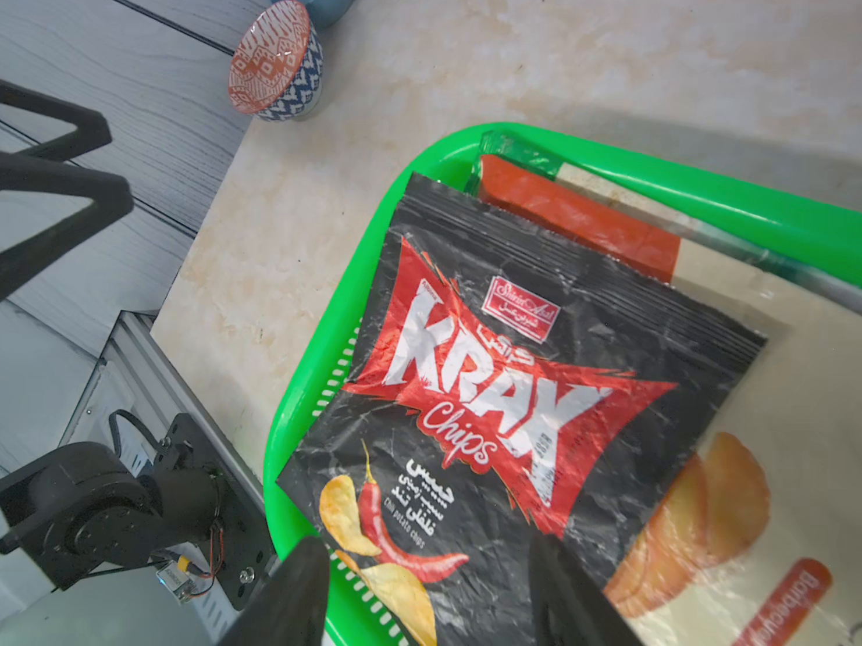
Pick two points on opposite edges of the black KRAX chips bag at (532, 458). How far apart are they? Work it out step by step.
Real span ≈ 14.8 cm
Opposite edges: (351, 372), (650, 515)
Span in the image = √((650 − 351)² + (515 − 372)²) = 331 px
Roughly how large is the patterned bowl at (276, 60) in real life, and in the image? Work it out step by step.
Real span ≈ 11.5 cm
Opposite edges: (270, 119), (284, 0)
Span in the image = √((284 − 270)² + (119 − 0)²) = 120 px
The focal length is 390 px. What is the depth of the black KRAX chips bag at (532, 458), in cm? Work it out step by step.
Depth = focal length × real span / span in the image = 390 × 14.8 / 331 = 17.4 cm
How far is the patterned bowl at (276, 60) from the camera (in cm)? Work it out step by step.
Depth = focal length × real span / span in the image = 390 × 11.5 / 120 = 37.4 cm
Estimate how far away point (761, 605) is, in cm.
12.8
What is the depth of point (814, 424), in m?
0.13
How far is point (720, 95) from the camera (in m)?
0.24
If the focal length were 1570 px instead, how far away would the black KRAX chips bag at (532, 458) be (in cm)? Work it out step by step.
Depth = focal length × real span / span in the image = 1570 × 14.8 / 331 = 70.2 cm
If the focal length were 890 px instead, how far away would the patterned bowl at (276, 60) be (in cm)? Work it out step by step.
Depth = focal length × real span / span in the image = 890 × 11.5 / 120 = 85.3 cm
